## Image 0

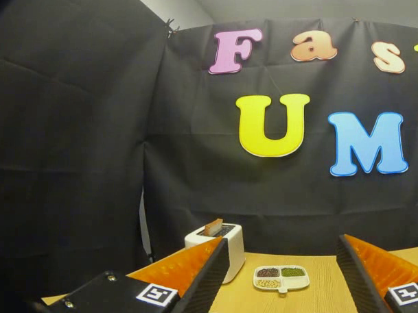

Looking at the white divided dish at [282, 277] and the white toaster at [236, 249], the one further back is the white toaster.
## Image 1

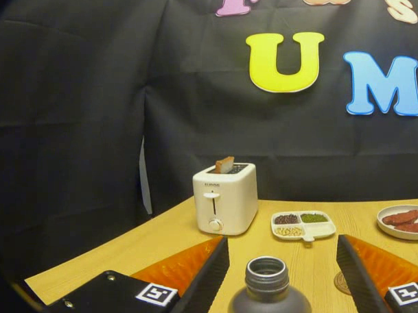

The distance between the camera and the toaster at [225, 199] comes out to 466mm.
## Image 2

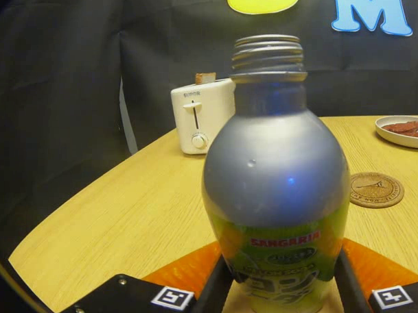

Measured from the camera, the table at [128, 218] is 315mm away.
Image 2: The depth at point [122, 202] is 363mm.
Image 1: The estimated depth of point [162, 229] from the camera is 549mm.
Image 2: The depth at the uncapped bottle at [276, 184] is 71mm.
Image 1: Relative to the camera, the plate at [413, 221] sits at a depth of 345mm.
